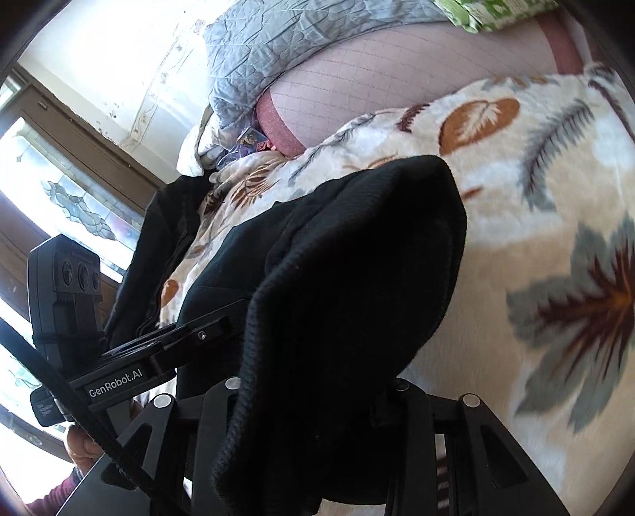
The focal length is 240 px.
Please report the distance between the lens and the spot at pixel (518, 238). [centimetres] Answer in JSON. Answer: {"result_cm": 13.9}
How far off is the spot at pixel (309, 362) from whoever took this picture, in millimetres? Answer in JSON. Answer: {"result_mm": 75}
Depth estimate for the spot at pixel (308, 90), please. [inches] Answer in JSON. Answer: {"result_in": 16.0}
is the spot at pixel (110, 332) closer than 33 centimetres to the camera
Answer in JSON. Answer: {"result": false}
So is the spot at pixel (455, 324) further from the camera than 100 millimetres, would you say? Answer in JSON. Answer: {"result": true}
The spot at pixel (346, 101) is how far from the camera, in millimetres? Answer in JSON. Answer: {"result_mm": 397}
